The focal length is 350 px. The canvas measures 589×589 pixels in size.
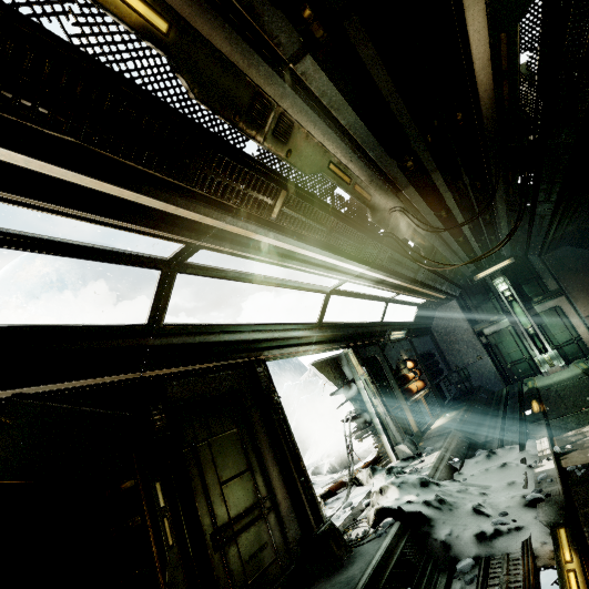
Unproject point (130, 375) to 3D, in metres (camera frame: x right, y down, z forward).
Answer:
(-1.67, 0.82, 3.77)

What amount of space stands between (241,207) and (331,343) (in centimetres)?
474

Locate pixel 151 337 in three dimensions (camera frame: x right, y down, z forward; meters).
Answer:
(-1.49, 0.45, 3.83)

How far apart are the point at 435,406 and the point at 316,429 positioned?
1021 centimetres

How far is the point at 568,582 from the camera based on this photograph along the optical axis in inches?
120

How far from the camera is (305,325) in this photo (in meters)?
6.41

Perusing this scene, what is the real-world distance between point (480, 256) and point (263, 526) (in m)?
4.50

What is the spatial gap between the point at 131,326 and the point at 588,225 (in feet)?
41.1

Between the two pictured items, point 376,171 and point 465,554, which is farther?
point 376,171

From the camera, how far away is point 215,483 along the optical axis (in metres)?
4.04

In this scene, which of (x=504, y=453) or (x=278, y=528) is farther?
(x=504, y=453)

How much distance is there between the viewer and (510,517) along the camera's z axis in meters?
4.43

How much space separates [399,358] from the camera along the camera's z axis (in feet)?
35.9

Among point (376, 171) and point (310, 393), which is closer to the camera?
point (376, 171)

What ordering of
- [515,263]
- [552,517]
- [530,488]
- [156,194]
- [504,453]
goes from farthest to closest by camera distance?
[515,263]
[504,453]
[530,488]
[552,517]
[156,194]

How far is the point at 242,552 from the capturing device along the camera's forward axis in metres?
3.89

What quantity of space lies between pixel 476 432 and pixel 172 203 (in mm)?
9329

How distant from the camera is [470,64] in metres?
3.61

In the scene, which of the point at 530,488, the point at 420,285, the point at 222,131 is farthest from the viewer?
the point at 420,285

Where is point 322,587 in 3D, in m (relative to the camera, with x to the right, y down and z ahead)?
(0.32, 3.22, 4.02)

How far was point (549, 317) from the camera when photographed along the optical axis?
13.5 m

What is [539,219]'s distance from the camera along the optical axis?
870 cm

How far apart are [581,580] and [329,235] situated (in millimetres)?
4226
